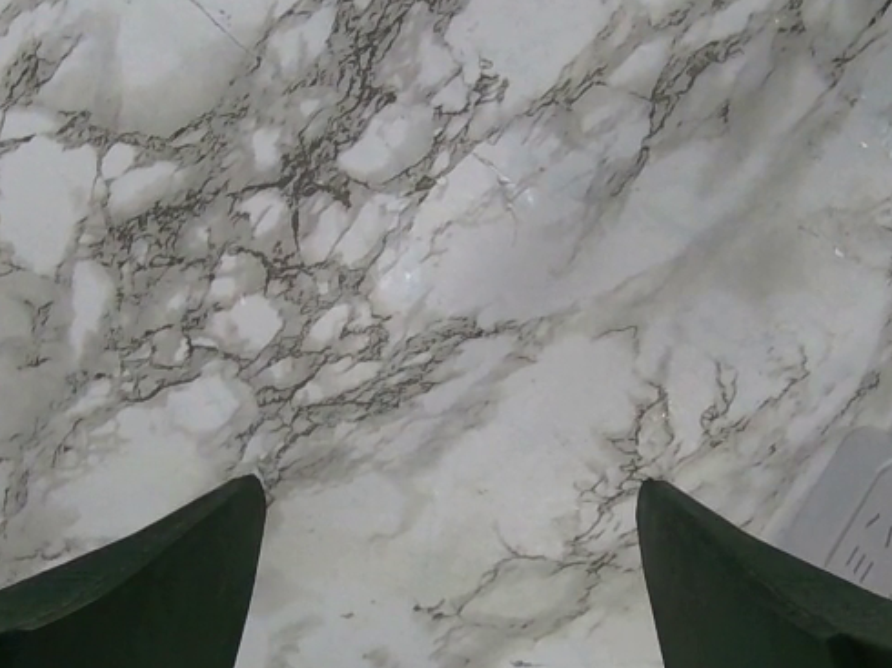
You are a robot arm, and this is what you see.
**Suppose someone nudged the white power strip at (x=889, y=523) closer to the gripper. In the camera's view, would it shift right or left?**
left

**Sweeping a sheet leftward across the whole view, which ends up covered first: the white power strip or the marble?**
the white power strip

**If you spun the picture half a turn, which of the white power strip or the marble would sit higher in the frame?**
the white power strip

